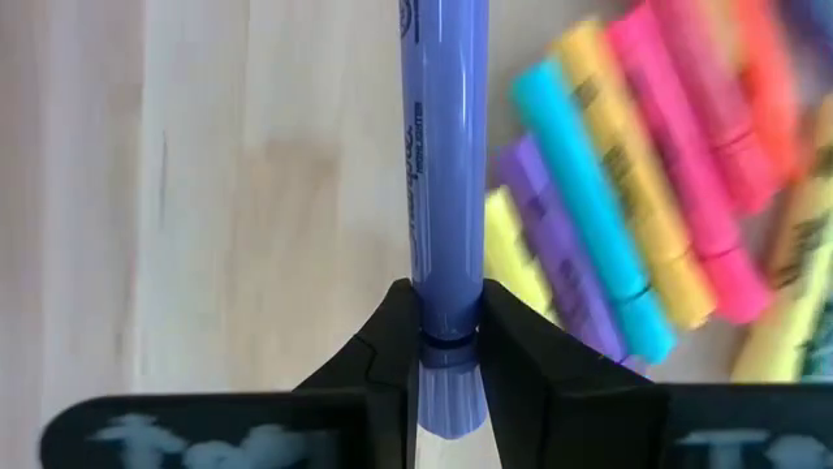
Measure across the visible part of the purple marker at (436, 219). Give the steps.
True size: about 1.6 cm
Endpoints: (409, 219), (483, 219)
Size in the image = 483 - 409 = 74 px
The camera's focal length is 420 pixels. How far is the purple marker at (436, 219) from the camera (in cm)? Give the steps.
Distance = focal length * true size / size in the image = 420 * 1.6 / 74 = 9.1 cm
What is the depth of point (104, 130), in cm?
18.2
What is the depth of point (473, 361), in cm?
9.6
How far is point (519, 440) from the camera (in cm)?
7.4
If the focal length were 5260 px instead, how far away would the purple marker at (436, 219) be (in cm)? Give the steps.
Distance = focal length * true size / size in the image = 5260 * 1.6 / 74 = 113.7 cm
